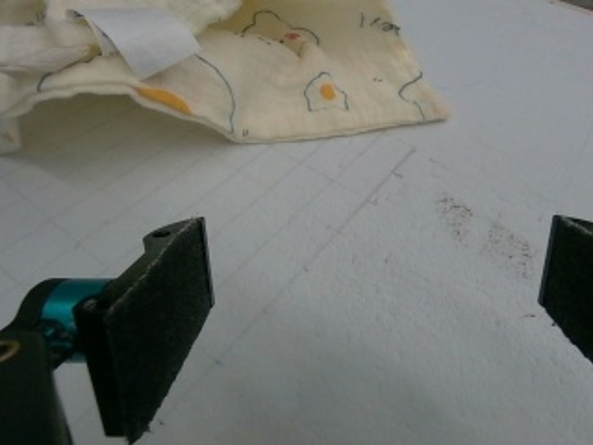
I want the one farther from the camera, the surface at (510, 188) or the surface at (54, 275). The surface at (510, 188)
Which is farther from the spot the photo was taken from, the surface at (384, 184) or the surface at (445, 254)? The surface at (384, 184)
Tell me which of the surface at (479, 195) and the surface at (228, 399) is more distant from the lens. The surface at (479, 195)
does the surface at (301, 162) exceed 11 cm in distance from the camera Yes
